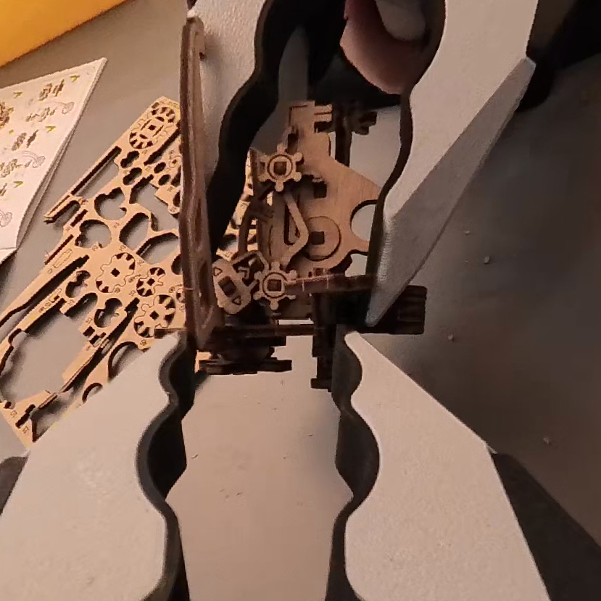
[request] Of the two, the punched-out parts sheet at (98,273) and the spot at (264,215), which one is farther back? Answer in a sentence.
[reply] Comparing the spot at (264,215) and the punched-out parts sheet at (98,273), the more distant object is the punched-out parts sheet at (98,273).
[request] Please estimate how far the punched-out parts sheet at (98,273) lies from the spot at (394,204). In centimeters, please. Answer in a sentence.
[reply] The distance separating the punched-out parts sheet at (98,273) and the spot at (394,204) is roughly 19.8 centimeters.
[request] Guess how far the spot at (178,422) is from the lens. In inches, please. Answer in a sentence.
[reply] In camera coordinates, the spot at (178,422) has a depth of 4.1 inches.
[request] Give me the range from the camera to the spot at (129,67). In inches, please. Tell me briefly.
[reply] The spot at (129,67) is at a depth of 15.6 inches.
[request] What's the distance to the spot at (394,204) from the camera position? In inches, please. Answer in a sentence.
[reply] The spot at (394,204) has a depth from the camera of 5.3 inches.
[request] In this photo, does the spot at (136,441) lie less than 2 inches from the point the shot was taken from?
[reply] no
